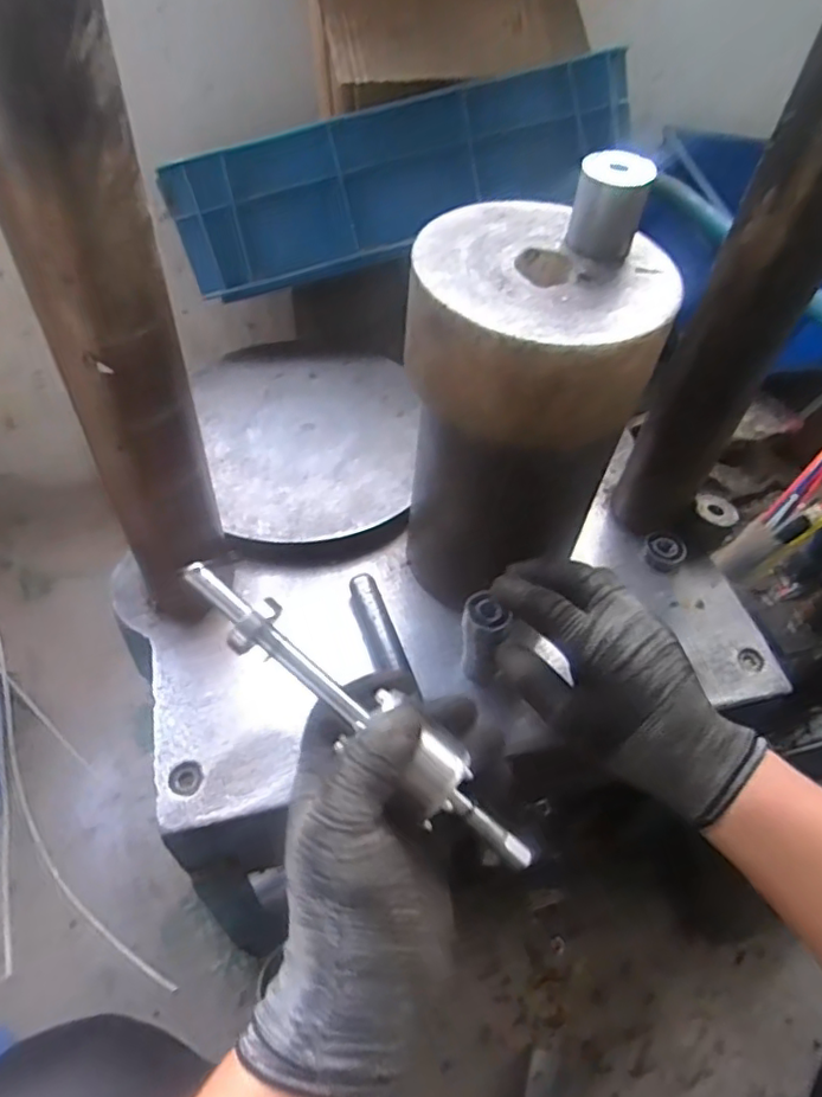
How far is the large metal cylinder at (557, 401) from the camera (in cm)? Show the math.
Edge pixels: (452, 210), (463, 605)
True size ≈ 26.1 cm
Apparent size = √((463 − 452)² + (605 − 210)²) = 395 px
Focal length ≈ 680 px
Distance from the camera = focal length × true size ÷ apparent size = 680 × 26.1 ÷ 395 = 44.9 cm
